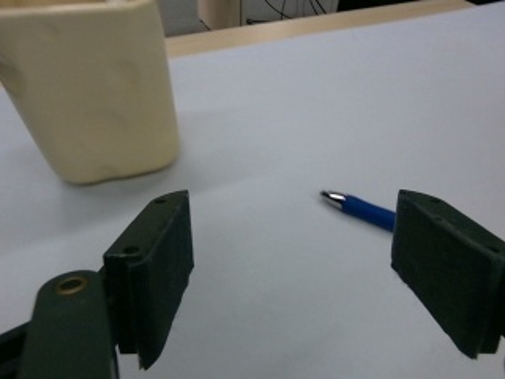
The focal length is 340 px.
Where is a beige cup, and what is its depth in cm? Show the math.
Position in the image: (76, 51)
Opposite edges: (9, 94), (168, 70)
Size in the image = √((168 − 9)² + (94 − 70)²) = 161 px
True size ≈ 8.1 cm
Depth = focal length × true size / size in the image = 340 × 8.1 / 161 = 17.1 cm
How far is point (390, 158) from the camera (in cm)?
27.2
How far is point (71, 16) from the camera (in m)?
0.153
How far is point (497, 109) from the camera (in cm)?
33.0
